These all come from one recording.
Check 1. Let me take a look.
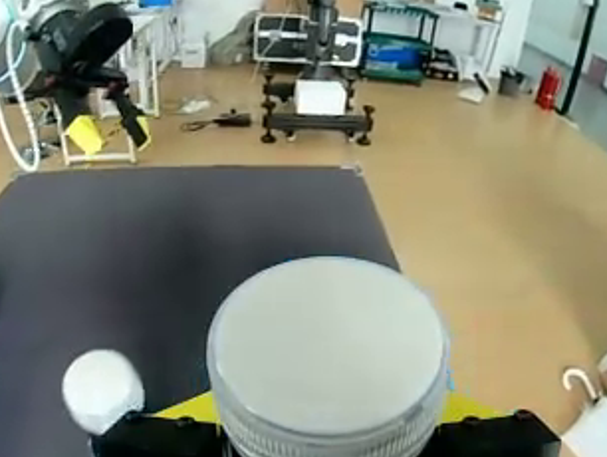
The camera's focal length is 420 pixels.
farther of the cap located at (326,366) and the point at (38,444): the point at (38,444)
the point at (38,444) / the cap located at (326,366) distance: 40.9 cm
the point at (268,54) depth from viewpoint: 343.0 cm
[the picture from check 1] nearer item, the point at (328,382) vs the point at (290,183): the point at (328,382)
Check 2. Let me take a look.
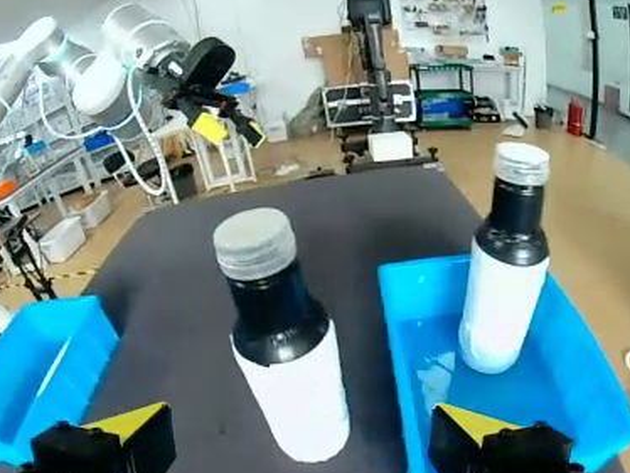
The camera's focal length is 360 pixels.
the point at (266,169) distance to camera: 322.5 cm
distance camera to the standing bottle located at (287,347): 18.6 cm
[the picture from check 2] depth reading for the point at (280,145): 386.5 cm
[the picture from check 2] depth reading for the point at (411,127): 357.8 cm
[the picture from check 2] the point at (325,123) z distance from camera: 398.9 cm
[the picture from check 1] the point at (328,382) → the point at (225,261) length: 49.7 cm
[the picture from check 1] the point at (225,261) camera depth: 54.8 cm
